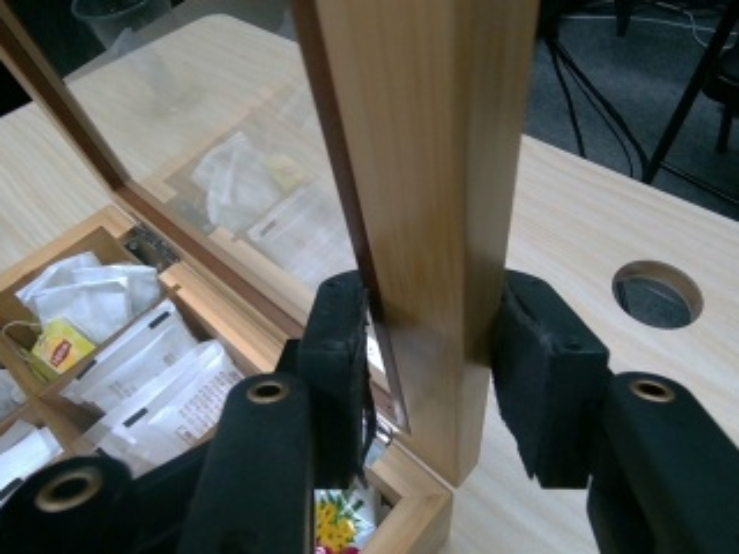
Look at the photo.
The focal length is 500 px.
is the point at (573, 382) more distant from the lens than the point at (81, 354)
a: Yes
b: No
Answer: b
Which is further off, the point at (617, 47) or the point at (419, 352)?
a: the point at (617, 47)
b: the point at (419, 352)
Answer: a
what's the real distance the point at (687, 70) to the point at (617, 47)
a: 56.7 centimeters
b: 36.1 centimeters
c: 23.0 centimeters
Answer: c
